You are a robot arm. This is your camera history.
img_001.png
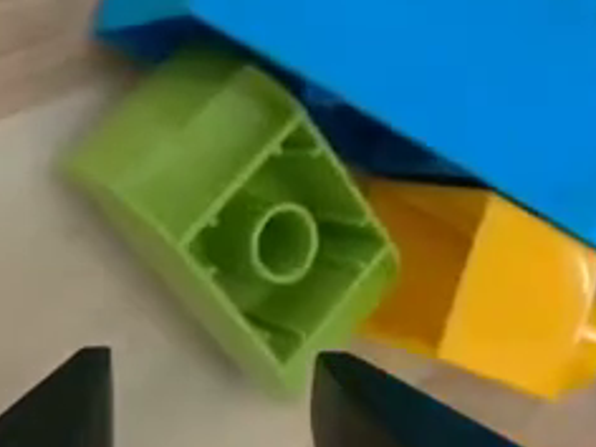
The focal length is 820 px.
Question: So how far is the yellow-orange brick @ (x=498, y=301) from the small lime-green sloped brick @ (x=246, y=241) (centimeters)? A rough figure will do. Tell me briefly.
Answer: The distance is about 5 cm.

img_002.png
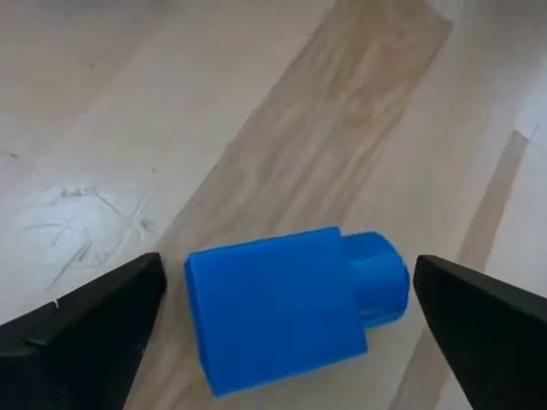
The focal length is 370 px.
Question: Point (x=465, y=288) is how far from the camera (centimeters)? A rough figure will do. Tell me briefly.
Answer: Roughly 9 cm from the viewpoint.

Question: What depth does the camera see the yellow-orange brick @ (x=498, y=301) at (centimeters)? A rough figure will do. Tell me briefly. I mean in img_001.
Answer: 16 cm from the camera.

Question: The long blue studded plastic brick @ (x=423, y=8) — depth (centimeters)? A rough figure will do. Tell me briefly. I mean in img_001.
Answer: About 14 cm from the camera.

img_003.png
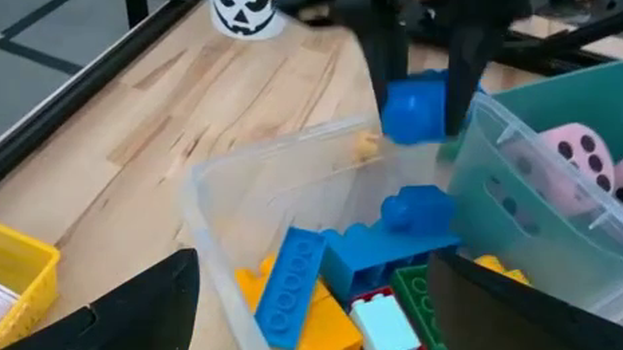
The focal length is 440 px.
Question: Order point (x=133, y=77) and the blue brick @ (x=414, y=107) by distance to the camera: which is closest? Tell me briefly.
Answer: The blue brick @ (x=414, y=107) is the nearer one.

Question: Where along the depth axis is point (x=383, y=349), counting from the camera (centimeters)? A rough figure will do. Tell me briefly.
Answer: Point (x=383, y=349) sits about 28 cm away.

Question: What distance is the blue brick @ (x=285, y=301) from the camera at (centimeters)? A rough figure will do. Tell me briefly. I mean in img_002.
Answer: Maybe 9 cm.

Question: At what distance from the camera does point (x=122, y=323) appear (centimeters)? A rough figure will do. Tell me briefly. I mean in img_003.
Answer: Its depth is about 6 cm.

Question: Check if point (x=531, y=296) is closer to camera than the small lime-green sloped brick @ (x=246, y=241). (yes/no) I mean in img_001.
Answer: No

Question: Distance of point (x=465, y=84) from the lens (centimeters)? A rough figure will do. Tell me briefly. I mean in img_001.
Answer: Around 15 cm.

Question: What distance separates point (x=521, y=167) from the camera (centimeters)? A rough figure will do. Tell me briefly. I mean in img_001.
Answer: It's 16 cm away.

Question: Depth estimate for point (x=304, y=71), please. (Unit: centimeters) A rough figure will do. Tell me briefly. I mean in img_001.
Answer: I'd estimate 13 cm.

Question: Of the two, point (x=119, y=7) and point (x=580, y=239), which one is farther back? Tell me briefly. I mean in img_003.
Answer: It's point (x=119, y=7).

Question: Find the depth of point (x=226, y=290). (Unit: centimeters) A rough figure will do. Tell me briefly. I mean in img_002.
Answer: Depth: 9 cm.

